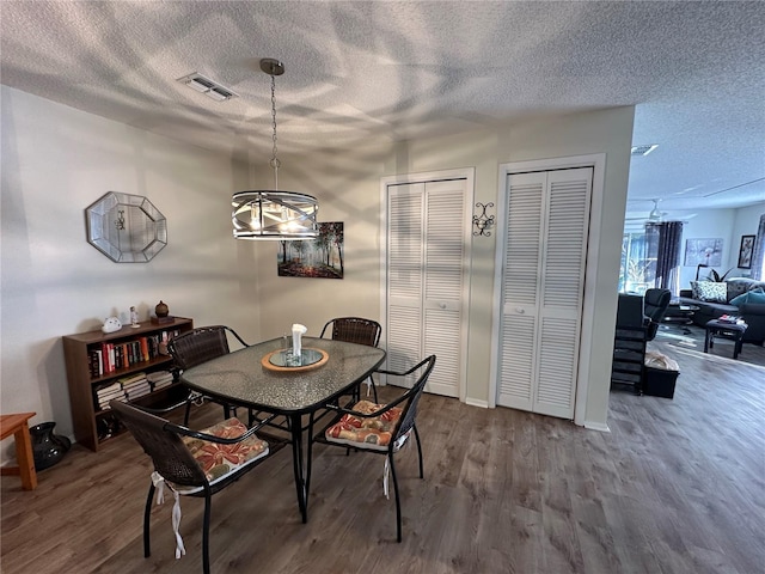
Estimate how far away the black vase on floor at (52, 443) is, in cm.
218.4
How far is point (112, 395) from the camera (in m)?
2.41
